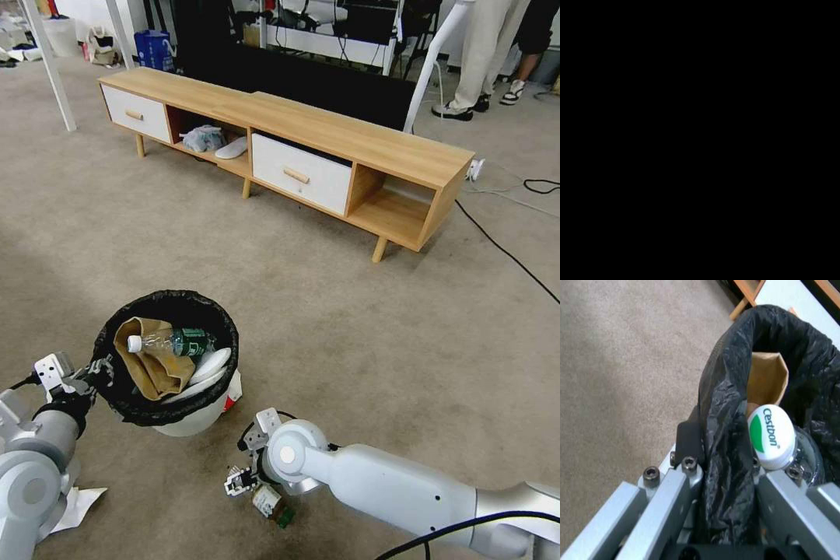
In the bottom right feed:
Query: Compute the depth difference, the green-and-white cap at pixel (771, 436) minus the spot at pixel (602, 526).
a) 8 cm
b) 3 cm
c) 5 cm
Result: c)
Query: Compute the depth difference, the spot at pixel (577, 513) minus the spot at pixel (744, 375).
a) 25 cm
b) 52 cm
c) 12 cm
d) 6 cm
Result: a)
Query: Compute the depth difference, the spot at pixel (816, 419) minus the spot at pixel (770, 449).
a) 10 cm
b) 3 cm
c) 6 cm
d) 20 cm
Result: a)
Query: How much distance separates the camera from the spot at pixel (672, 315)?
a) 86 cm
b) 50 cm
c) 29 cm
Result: a)
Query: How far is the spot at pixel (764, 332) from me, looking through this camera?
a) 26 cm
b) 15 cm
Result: b)
